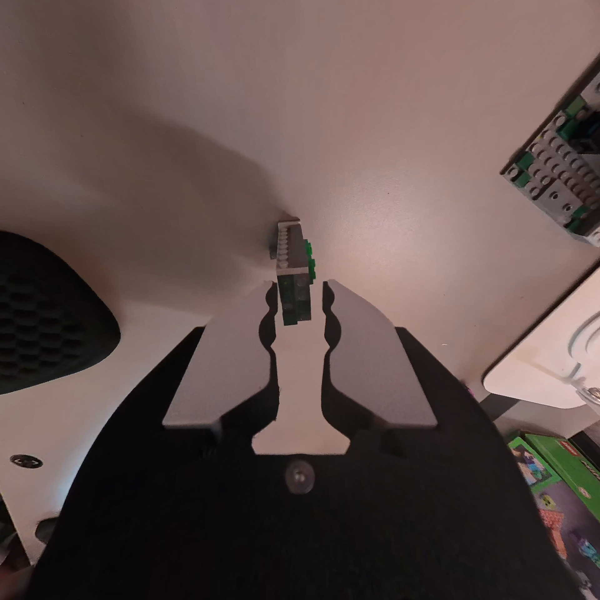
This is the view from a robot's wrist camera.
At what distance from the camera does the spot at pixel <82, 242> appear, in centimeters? 18.2
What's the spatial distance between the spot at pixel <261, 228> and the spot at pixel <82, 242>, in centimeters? 13.0
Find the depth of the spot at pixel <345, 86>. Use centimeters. 14.2
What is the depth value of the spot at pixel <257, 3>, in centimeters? 12.4
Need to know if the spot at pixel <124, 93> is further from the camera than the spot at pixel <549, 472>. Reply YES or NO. NO
